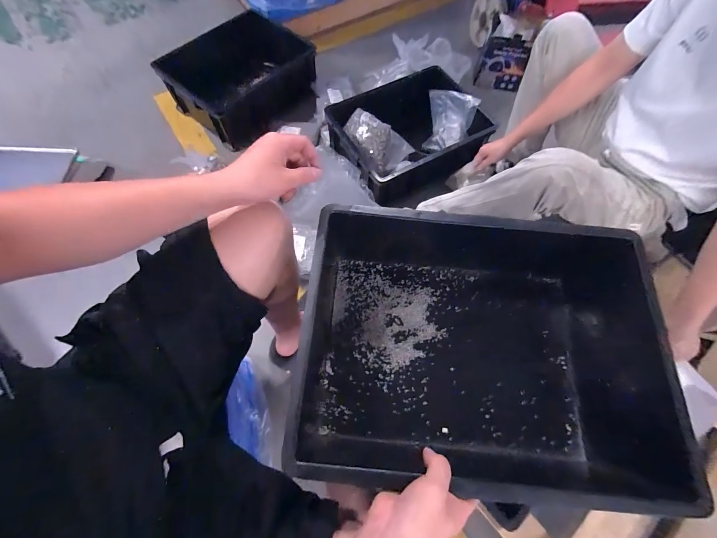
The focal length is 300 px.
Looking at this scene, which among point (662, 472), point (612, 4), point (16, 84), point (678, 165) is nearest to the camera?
point (662, 472)

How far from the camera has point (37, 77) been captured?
1210 millimetres

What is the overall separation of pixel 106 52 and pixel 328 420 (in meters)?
1.77

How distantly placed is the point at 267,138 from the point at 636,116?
2.786 ft

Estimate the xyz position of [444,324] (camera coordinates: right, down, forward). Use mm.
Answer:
(158, 101, 558)

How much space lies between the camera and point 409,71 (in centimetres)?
112.2

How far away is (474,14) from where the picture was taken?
1386 mm

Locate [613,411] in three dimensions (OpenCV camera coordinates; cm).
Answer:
(40.9, 22.9, 48.8)

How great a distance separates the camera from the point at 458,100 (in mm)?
1043

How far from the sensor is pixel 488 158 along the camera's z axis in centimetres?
95.1

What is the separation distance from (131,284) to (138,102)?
1281 mm

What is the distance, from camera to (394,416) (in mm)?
505

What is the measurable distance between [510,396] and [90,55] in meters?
1.93

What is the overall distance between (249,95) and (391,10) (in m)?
0.92

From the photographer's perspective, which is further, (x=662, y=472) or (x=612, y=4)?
(x=612, y=4)

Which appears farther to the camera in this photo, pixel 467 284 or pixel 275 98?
pixel 275 98

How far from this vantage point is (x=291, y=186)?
0.41 metres

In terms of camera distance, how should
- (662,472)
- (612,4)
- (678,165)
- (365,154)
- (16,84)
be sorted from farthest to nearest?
1. (612,4)
2. (16,84)
3. (365,154)
4. (678,165)
5. (662,472)

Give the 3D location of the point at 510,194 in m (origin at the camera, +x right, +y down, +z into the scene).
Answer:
(0.339, -0.166, 0.679)

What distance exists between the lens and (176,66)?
3.979ft

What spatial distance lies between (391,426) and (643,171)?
77.6 centimetres

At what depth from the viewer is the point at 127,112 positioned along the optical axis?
129.2 centimetres

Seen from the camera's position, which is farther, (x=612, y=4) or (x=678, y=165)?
(x=612, y=4)
